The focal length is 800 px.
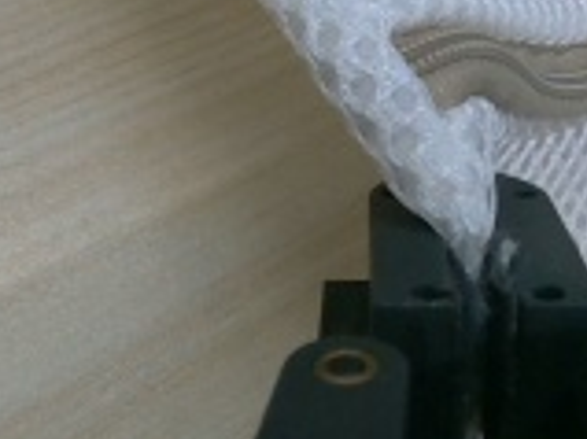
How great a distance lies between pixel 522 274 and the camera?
0.08 m

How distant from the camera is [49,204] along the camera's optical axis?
4.87 inches

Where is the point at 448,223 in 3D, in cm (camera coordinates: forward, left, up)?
(9.1, -1.8, 0.0)

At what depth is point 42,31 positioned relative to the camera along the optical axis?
0.13 m

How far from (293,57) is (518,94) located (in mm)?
42

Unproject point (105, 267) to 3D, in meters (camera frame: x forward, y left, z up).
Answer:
(0.122, 0.027, -0.007)

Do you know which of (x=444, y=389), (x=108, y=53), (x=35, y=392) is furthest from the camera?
(x=108, y=53)

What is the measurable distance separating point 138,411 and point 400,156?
0.05 m

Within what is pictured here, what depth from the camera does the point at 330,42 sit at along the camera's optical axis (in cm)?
9.2

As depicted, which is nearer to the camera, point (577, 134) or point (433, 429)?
point (433, 429)

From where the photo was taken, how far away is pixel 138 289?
122 millimetres

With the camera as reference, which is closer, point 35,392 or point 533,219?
point 533,219

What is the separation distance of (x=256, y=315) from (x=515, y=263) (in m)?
0.05

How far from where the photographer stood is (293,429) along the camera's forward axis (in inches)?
2.49

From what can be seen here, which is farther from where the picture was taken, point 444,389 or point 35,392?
point 35,392

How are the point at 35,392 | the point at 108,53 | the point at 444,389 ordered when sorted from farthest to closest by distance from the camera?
the point at 108,53 > the point at 35,392 > the point at 444,389

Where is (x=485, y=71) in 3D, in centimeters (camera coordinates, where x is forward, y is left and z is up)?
(11.8, -2.9, 2.2)

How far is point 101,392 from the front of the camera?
0.380 ft

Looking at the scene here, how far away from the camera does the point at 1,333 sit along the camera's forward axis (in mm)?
115

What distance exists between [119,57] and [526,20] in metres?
0.07

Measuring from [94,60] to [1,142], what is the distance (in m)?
0.02

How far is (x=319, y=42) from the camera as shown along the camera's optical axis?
9.3 centimetres
